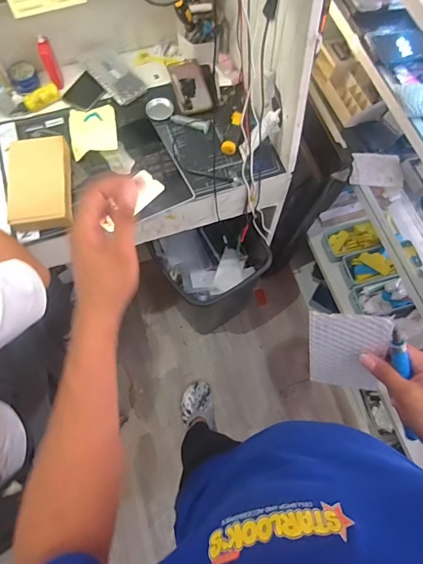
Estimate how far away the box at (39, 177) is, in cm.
80.0
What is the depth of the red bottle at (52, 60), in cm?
90.2
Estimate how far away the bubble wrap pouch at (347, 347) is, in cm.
50.2
